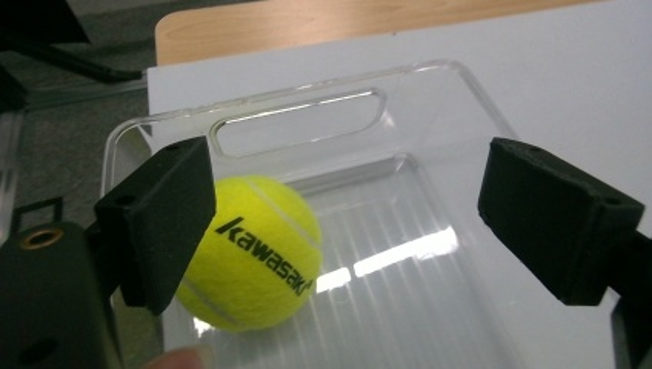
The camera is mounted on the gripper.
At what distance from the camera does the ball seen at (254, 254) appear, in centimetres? 12.6 centimetres
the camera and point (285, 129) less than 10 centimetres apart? nope
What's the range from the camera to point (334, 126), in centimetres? 23.0 centimetres
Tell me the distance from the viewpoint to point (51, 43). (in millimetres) 1056 millimetres
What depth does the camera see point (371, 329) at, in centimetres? 16.8 centimetres
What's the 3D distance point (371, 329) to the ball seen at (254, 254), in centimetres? 8.0 centimetres
